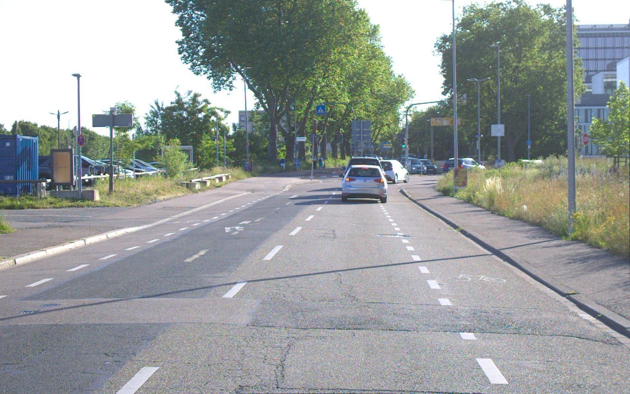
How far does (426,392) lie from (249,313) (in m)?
3.87

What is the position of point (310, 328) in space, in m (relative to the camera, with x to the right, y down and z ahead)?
(-0.02, 1.21, 10.10)

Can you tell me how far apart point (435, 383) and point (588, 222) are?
13.9 m

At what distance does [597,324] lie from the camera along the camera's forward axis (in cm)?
1075

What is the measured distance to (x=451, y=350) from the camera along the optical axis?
905cm

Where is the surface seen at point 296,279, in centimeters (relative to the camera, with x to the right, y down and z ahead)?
(-20, 106, 1385)

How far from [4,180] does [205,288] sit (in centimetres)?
2914

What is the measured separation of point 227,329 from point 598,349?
3.19 m

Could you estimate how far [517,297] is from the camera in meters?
12.7

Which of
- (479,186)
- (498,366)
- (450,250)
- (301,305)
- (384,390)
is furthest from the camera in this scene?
(479,186)

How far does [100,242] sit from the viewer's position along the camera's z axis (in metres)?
21.3

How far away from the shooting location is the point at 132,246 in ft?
64.2

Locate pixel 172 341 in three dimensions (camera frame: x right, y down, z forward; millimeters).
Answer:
(-1152, 1217, 9249)

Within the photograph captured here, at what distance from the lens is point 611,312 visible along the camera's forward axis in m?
11.4

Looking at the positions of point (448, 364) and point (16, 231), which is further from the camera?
point (16, 231)

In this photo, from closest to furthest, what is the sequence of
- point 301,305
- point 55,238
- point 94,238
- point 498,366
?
point 498,366
point 301,305
point 55,238
point 94,238

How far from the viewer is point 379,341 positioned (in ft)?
31.1

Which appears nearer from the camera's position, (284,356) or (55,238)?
(284,356)

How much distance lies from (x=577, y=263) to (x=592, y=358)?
753 cm

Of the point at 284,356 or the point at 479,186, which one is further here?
the point at 479,186

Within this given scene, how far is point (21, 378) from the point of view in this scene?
25.6 feet

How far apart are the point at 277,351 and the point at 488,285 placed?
17.9ft

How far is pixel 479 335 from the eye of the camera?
9.90 meters
